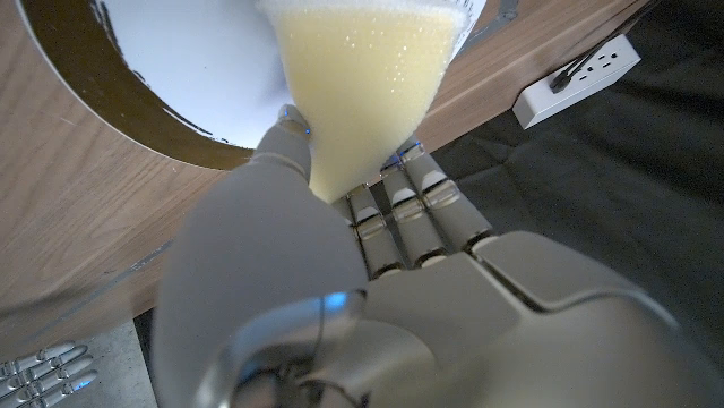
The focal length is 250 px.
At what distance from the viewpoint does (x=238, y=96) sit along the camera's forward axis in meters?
0.18

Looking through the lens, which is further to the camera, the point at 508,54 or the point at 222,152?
the point at 508,54

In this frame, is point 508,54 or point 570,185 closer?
point 508,54

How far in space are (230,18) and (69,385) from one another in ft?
1.65

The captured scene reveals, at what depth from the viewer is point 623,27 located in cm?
34.4

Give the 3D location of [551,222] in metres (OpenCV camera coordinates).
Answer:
(0.343, 0.020, 0.443)

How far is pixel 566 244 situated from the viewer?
1.424 feet

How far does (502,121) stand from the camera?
47.7 centimetres

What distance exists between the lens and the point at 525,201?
1.503 ft

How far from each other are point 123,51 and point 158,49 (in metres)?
0.01

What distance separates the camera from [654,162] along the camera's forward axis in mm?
398

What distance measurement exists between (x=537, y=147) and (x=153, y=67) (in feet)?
1.78

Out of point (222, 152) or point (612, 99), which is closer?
point (222, 152)

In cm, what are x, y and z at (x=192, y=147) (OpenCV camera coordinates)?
(-13.0, -4.6, 20.0)

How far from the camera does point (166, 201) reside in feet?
0.91

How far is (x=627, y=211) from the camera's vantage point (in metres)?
0.41

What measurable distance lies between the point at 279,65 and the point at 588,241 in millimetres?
528
